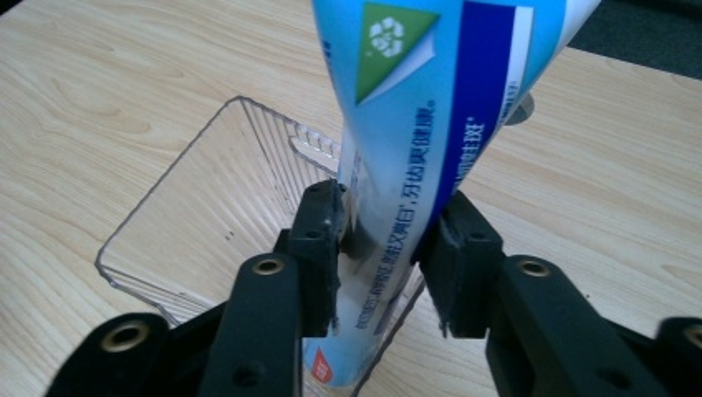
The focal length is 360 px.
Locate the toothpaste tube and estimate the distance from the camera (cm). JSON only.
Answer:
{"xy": [431, 124], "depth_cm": 6.4}

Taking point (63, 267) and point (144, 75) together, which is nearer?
point (63, 267)

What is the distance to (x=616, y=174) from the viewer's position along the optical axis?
0.250 m

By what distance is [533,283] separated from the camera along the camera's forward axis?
0.215 feet

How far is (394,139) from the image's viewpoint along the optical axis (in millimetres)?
66

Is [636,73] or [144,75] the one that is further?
[144,75]

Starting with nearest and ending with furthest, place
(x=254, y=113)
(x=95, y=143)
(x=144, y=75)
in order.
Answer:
(x=254, y=113)
(x=95, y=143)
(x=144, y=75)

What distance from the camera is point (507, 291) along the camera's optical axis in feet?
0.221

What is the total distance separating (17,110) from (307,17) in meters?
0.289

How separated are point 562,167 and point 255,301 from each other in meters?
0.260

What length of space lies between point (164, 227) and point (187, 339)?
0.351ft

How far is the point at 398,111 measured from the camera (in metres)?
0.063

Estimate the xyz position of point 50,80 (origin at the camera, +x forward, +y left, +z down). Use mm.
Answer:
(352, 296, -117)

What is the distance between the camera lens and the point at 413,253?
0.086 metres

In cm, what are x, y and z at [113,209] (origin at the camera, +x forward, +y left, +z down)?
(27.2, 18.1, 0.8)

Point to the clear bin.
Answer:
(199, 217)

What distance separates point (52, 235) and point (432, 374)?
28.5cm

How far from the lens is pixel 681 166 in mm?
249

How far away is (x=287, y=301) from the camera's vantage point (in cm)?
6.2
